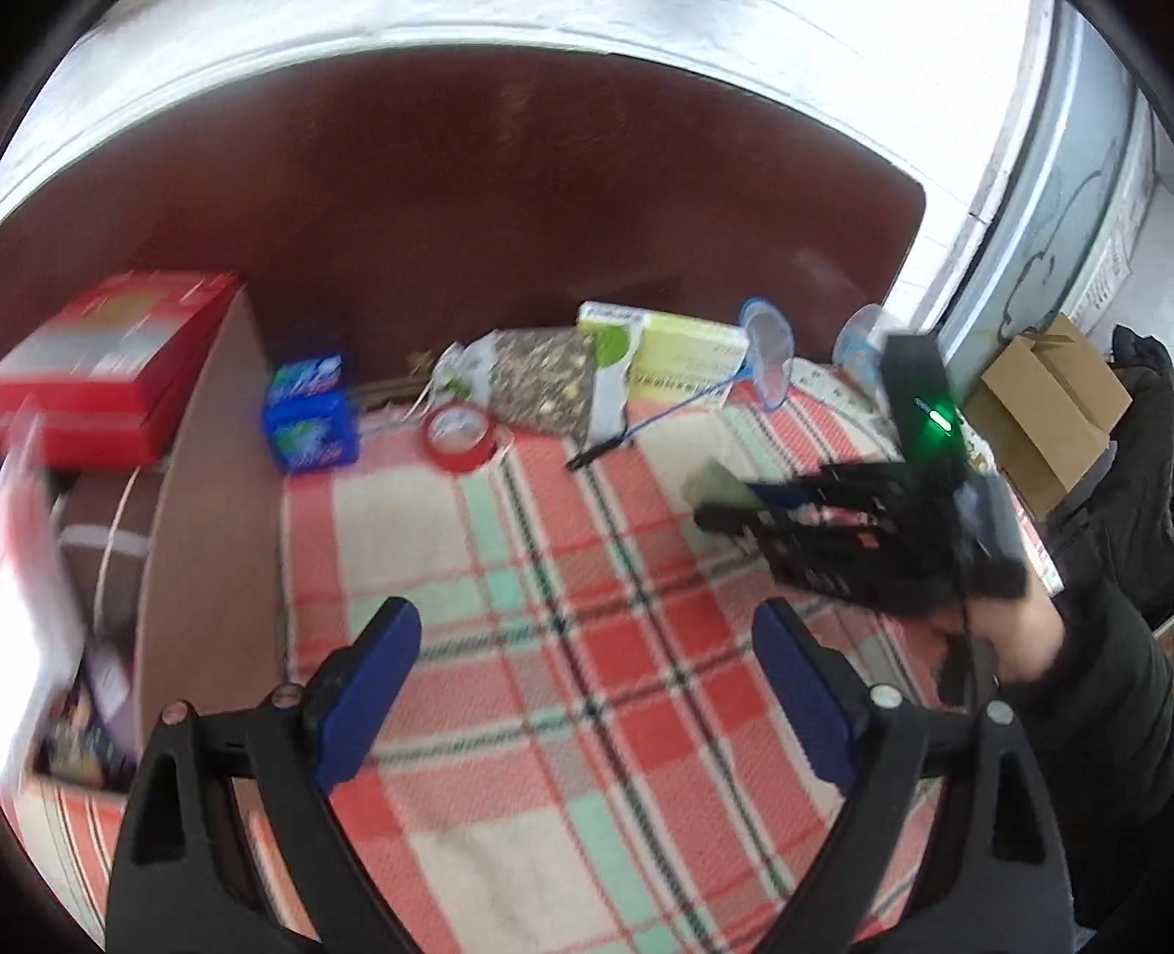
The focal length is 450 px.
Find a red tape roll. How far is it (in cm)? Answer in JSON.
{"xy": [458, 432], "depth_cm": 26.1}
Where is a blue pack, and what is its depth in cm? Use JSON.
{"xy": [312, 428], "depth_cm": 21.8}
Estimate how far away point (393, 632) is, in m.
0.092
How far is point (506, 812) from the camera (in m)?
0.159
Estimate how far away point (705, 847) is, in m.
0.158
